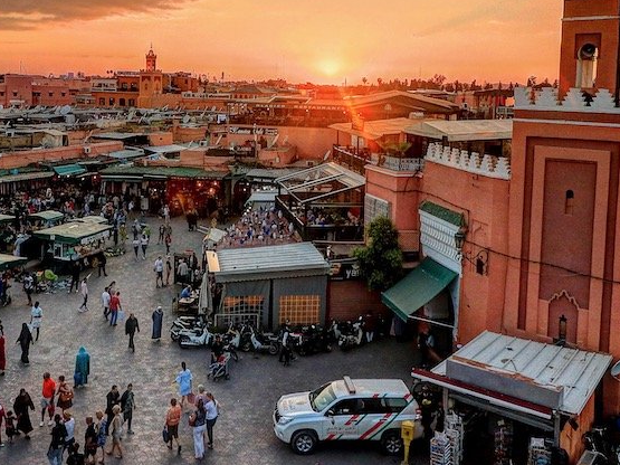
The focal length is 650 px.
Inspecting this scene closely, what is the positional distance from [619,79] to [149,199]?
26624mm

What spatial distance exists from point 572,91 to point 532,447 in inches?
289

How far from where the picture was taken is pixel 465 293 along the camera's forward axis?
57.0 feet

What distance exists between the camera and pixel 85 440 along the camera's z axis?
40.6 ft

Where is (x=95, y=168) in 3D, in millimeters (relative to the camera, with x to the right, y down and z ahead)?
(-12679, -3812, 37031)

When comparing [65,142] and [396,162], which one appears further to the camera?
[65,142]

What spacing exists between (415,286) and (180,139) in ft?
121

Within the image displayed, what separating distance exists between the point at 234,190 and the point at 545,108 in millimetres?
23449

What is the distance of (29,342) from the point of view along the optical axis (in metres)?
16.7

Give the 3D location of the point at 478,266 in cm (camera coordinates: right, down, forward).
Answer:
(408, 74, 1670)

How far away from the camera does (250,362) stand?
1758 centimetres

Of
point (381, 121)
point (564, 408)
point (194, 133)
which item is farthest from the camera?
point (194, 133)

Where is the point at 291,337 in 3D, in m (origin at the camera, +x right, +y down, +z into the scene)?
(-0.58, 2.66, 17.74)

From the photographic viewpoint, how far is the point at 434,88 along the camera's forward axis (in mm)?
78505

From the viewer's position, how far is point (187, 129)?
177ft

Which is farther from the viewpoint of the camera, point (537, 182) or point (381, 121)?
point (381, 121)

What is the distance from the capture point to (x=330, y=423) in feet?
44.2

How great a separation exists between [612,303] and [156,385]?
1024 centimetres

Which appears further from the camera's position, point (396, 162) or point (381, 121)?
point (381, 121)

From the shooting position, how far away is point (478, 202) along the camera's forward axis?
16578 millimetres

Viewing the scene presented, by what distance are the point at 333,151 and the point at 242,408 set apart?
1807 cm

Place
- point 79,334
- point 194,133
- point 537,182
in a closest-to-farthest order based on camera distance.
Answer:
1. point 537,182
2. point 79,334
3. point 194,133

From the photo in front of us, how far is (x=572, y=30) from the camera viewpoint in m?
15.3
